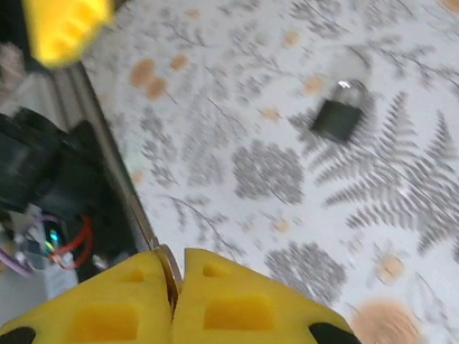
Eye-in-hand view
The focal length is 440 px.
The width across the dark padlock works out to 2.9 centimeters.
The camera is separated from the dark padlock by 32.4 centimeters.
